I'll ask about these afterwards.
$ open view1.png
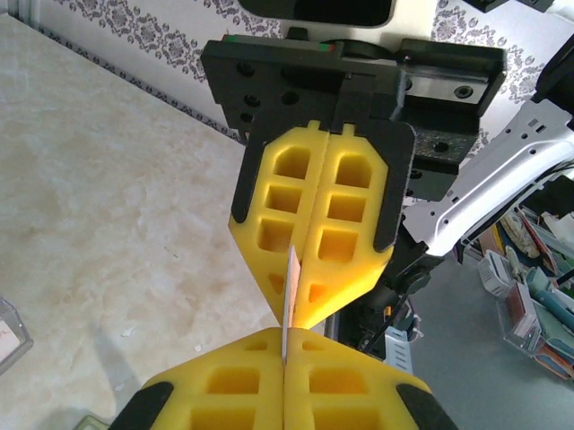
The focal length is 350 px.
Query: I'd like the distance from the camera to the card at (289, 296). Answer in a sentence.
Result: In camera coordinates, the card at (289, 296) has a depth of 93 mm.
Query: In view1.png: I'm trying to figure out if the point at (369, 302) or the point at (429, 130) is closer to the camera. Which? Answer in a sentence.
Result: When the point at (369, 302) and the point at (429, 130) are compared by distance to the camera, the closer is the point at (429, 130).
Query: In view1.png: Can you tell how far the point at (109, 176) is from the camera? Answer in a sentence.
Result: The point at (109, 176) is at a depth of 479 mm.
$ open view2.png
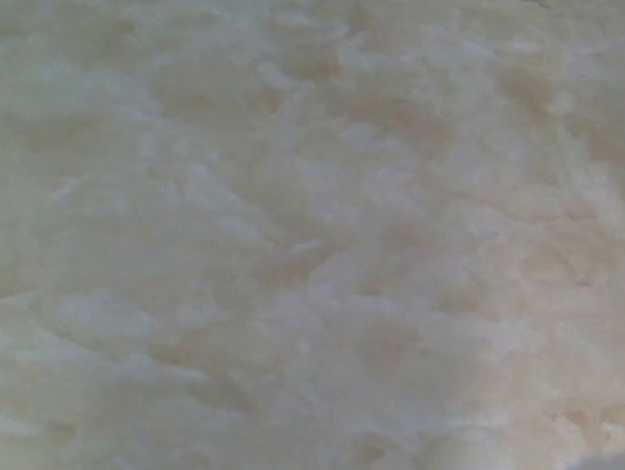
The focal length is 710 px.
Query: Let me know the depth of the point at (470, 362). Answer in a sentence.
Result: The point at (470, 362) appears at a camera distance of 310 mm.
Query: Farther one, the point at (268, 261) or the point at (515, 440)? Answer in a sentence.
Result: Checking the point at (268, 261) against the point at (515, 440), the farther from the camera turns out to be the point at (268, 261).
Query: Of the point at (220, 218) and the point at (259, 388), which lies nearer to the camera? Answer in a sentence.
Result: Between the point at (220, 218) and the point at (259, 388), the one that comes first in depth is the point at (259, 388).
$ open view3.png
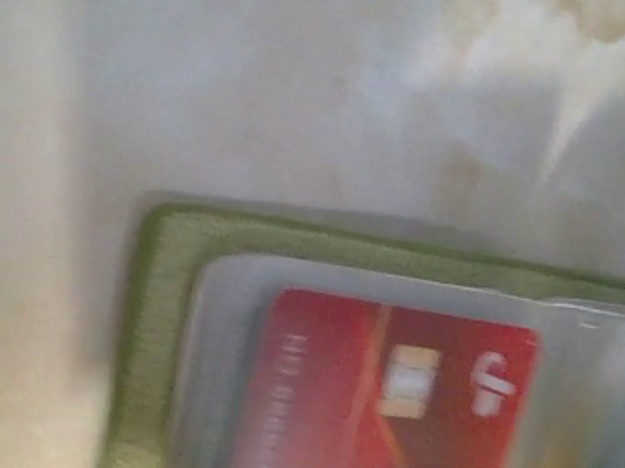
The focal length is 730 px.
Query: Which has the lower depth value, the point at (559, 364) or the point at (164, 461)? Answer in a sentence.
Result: Of the point at (559, 364) and the point at (164, 461), the one in front from the camera's view is the point at (164, 461).
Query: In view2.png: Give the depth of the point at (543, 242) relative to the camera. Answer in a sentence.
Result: The range from the camera to the point at (543, 242) is 358 mm.
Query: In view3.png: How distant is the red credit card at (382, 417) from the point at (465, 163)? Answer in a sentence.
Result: The distance separating the point at (465, 163) and the red credit card at (382, 417) is roughly 45 mm.
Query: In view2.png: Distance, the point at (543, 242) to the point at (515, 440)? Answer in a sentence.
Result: The point at (543, 242) and the point at (515, 440) sit about 115 mm from each other.
